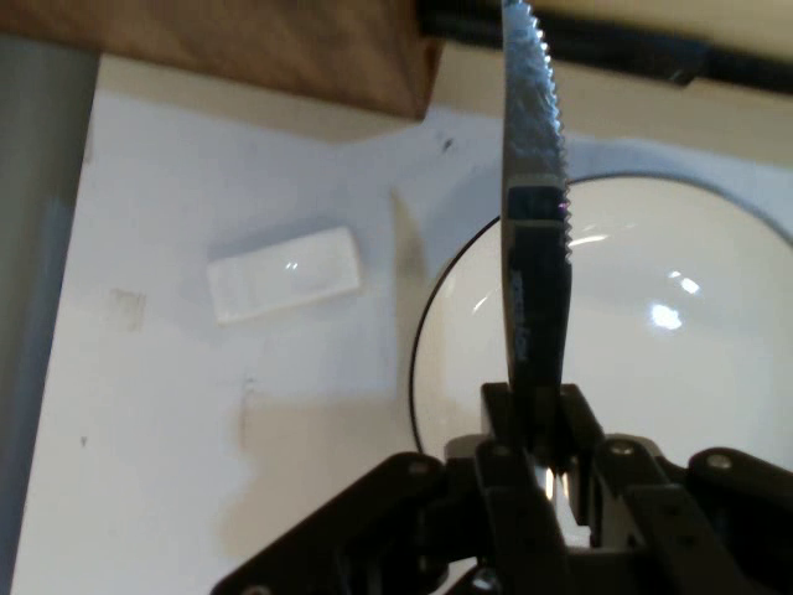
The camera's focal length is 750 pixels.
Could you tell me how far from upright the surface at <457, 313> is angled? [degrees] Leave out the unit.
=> 46
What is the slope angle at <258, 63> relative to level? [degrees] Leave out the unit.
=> 90
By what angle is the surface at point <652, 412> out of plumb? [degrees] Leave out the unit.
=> 88
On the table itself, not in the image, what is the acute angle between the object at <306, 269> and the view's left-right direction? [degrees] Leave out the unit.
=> 14
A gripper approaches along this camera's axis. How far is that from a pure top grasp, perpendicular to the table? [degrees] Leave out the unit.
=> 9
